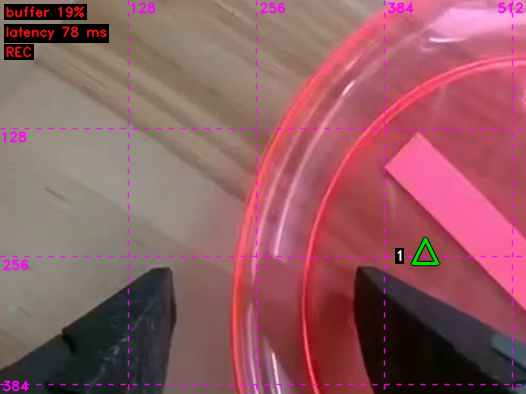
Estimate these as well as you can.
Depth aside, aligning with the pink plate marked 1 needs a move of 3.7 centimetres right and 0.5 centimetres up.
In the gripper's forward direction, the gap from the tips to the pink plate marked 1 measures 0.9 centimetres.
